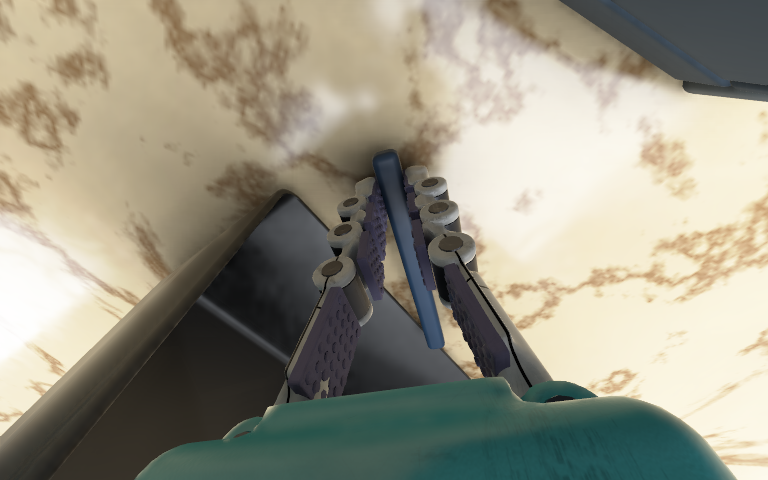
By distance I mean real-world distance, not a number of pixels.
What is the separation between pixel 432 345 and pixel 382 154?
0.499 ft

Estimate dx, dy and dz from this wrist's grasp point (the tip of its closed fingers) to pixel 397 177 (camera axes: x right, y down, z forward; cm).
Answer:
(0.1, -1.5, 0.0)

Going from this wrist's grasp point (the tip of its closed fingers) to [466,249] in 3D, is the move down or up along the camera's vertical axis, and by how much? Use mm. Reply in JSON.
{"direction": "down", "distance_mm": 20}

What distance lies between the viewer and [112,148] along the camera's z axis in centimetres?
17.3

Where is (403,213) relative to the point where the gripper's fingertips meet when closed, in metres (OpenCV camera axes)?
(0.005, 0.003, 0.011)

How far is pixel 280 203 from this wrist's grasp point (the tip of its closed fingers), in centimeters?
7.7

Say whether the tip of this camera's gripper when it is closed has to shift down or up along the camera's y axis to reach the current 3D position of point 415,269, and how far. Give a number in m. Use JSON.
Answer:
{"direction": "down", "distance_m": 0.036}

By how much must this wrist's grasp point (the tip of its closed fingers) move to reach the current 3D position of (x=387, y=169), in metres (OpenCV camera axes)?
(-0.004, -0.018, -0.003)

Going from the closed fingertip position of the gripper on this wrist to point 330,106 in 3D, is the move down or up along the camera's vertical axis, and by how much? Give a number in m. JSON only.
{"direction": "up", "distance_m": 0.052}

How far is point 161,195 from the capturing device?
18.9 centimetres

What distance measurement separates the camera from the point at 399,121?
151 millimetres

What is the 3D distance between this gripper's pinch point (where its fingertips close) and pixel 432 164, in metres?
0.036

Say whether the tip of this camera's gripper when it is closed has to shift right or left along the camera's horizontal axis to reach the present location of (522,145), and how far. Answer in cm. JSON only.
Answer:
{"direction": "right", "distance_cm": 6.7}

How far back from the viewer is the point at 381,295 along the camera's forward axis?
0.367 feet

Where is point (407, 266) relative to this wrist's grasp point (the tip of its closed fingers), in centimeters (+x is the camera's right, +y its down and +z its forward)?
(0.9, 3.4, 3.2)

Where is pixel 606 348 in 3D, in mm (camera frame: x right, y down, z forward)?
(185, 90, 241)

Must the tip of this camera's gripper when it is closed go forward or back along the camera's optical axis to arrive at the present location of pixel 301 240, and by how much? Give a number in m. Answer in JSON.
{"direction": "forward", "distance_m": 0.048}

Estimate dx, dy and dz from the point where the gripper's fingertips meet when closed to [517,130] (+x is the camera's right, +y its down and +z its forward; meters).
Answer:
(0.063, -0.039, 0.001)
